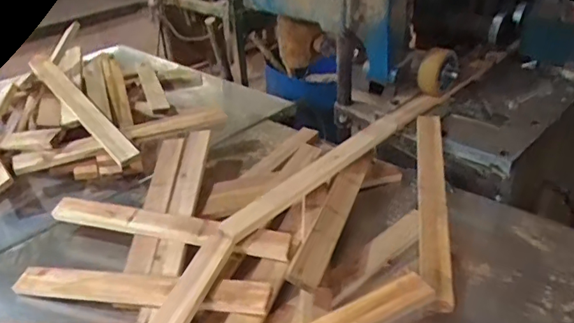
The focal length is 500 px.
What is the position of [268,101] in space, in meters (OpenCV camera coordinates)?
(-0.059, -0.195, 1.607)

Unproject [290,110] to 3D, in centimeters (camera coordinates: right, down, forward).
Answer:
(1.1, -16.1, 157.7)

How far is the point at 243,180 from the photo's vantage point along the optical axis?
3.646 feet

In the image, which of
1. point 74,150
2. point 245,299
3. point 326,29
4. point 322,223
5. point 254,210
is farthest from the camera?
point 326,29

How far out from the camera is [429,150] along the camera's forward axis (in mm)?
1143

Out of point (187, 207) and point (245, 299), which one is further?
point (187, 207)

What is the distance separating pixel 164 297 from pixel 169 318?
0.065 meters

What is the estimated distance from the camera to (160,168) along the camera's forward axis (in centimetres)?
111.9

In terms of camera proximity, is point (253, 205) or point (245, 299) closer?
point (245, 299)

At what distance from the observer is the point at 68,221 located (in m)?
0.996

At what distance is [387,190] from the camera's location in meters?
1.092

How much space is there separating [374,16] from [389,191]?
398 millimetres

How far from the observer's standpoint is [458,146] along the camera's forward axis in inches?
42.77

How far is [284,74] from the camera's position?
9.546ft

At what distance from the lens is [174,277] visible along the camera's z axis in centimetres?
85.8

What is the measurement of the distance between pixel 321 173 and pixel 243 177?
0.174 metres

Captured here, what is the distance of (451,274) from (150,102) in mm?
975

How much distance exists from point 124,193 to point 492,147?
992 mm

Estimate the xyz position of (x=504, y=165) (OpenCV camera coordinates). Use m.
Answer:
(0.468, 0.009, 1.066)

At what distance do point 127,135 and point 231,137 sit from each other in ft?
1.149

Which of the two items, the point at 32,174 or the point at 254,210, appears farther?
the point at 32,174

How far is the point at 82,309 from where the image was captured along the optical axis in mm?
863

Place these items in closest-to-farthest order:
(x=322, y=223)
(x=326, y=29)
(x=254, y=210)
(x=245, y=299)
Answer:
(x=245, y=299) → (x=322, y=223) → (x=254, y=210) → (x=326, y=29)
